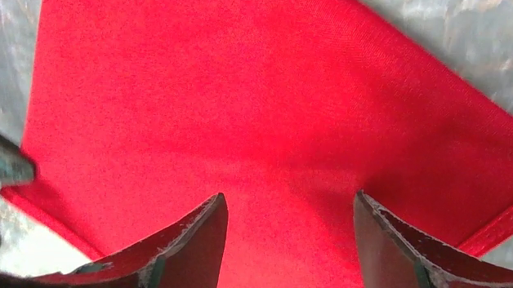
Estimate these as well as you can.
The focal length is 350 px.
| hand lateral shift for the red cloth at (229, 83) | Left by 3 centimeters |
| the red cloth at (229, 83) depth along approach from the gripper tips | 5 centimeters |
